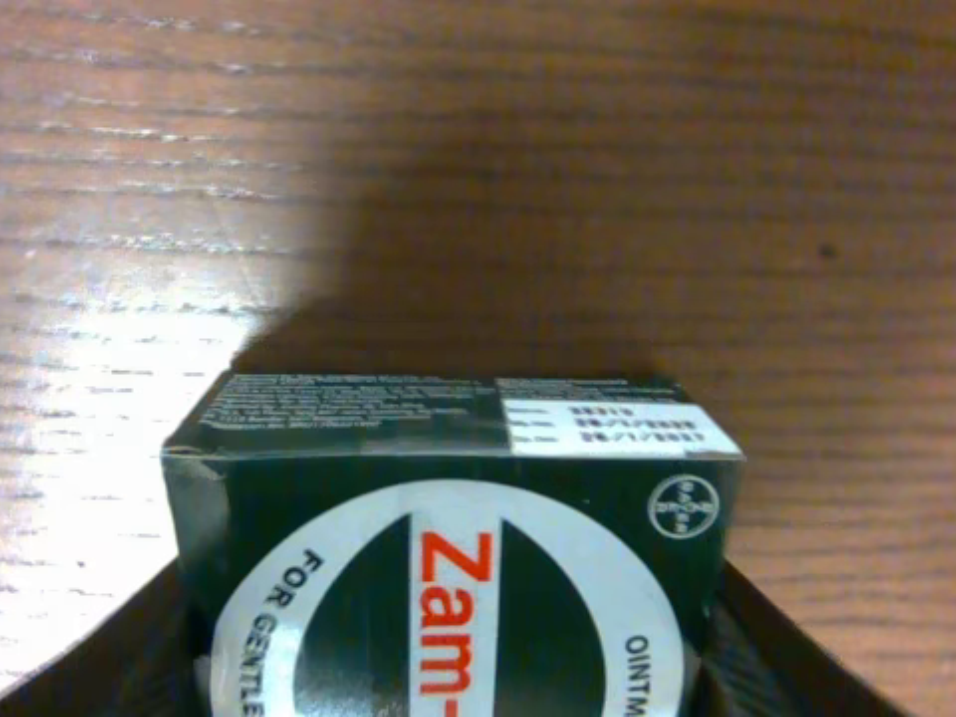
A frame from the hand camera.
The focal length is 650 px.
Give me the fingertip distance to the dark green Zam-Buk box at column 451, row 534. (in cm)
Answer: 4
